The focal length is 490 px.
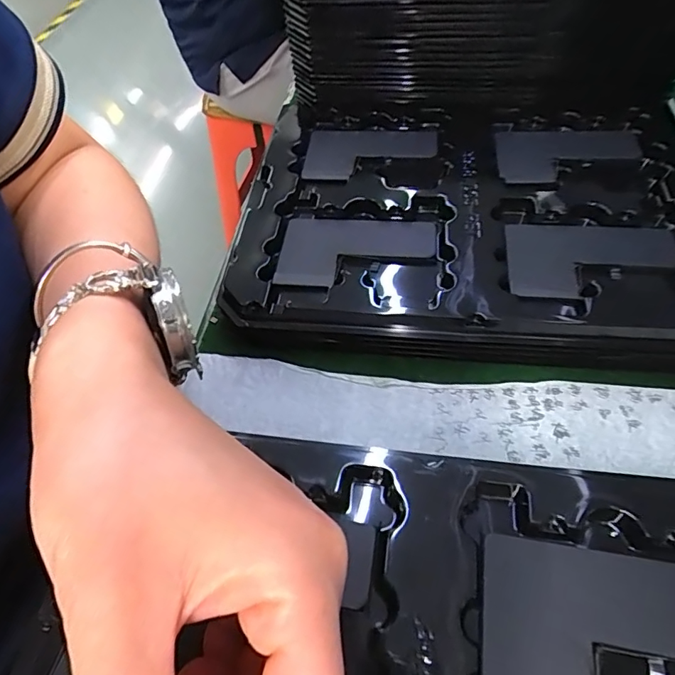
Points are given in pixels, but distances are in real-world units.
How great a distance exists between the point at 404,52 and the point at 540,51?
99 millimetres

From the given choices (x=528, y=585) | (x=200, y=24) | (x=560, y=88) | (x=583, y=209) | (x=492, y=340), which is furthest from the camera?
(x=200, y=24)

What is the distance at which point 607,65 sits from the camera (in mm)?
354

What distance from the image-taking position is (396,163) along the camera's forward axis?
0.358m

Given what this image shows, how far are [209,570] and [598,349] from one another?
228 millimetres

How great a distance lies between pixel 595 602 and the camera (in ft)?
0.595

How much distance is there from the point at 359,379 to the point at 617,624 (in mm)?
157

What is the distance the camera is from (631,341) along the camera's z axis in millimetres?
256

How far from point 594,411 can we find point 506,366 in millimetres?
50

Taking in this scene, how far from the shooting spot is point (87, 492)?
116 millimetres

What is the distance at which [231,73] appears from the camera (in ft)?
2.776

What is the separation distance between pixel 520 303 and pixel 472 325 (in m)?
0.030

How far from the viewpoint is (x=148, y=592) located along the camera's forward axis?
0.350 ft

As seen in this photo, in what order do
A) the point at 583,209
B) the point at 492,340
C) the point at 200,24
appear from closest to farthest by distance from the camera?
the point at 492,340
the point at 583,209
the point at 200,24

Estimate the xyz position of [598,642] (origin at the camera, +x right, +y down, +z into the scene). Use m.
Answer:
(0.093, 0.109, 0.174)

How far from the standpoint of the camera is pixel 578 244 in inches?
12.37

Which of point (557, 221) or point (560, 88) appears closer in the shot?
point (557, 221)

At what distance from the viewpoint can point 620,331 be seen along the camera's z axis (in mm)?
252

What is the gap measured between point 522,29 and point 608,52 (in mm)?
62

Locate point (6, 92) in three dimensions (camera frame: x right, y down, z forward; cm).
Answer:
(-15.0, -11.1, 22.2)

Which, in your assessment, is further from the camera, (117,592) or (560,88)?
(560,88)

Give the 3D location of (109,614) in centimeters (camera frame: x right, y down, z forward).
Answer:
(-4.8, 5.8, 10.2)

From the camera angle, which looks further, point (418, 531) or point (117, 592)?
point (418, 531)
